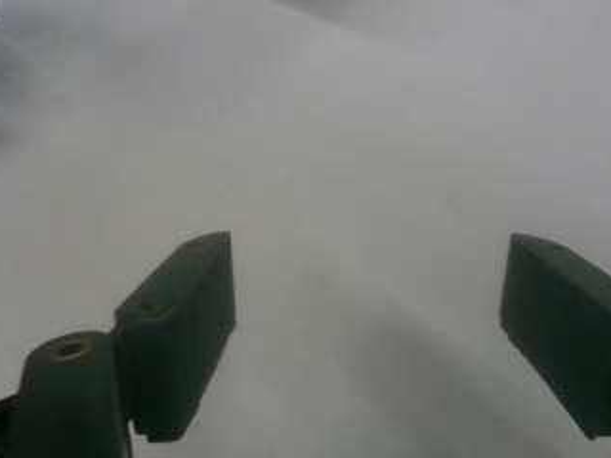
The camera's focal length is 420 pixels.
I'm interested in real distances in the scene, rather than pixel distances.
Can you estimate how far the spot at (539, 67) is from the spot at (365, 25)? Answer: about 9.7 cm
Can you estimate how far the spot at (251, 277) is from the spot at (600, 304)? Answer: about 11.5 cm
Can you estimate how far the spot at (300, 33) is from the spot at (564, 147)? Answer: about 15.5 cm
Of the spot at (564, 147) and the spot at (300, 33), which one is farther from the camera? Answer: the spot at (300, 33)
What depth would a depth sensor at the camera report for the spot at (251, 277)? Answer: about 15.8 cm
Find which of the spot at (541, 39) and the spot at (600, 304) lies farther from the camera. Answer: the spot at (541, 39)
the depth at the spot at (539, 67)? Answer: about 19.6 cm
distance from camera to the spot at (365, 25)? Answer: about 23.6 cm
